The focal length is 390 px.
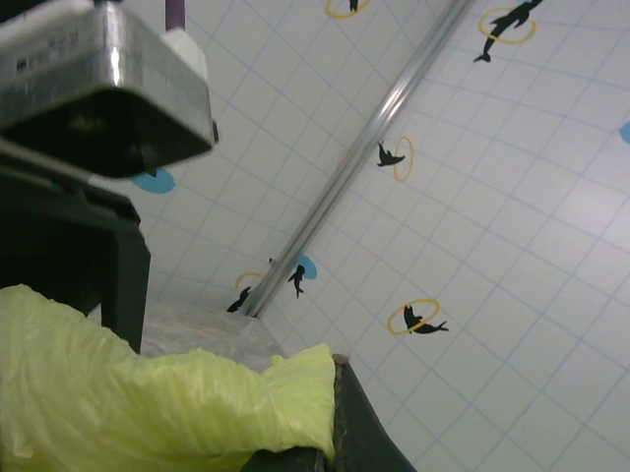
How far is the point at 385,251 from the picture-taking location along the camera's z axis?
79.4 centimetres

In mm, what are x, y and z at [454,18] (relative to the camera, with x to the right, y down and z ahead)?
(299, -482, 841)

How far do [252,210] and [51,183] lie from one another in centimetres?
69.5

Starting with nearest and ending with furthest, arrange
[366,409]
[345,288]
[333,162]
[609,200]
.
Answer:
[366,409], [609,200], [345,288], [333,162]

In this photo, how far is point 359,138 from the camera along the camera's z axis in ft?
2.921

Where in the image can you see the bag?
(148, 403)

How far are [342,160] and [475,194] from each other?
31.7 cm

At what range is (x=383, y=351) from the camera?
728 millimetres

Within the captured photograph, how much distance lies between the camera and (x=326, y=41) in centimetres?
72.9

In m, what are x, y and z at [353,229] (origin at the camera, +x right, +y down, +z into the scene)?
(0.078, -0.016, 0.861)

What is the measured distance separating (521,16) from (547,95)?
0.207 m

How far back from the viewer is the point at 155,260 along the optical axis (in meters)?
0.750

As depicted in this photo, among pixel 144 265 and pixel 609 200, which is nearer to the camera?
pixel 144 265

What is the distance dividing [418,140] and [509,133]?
0.183 meters

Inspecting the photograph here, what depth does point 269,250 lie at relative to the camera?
90.8 cm

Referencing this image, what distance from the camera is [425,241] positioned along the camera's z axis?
746 mm

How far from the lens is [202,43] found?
1.998 feet

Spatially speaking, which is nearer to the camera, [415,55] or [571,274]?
[571,274]
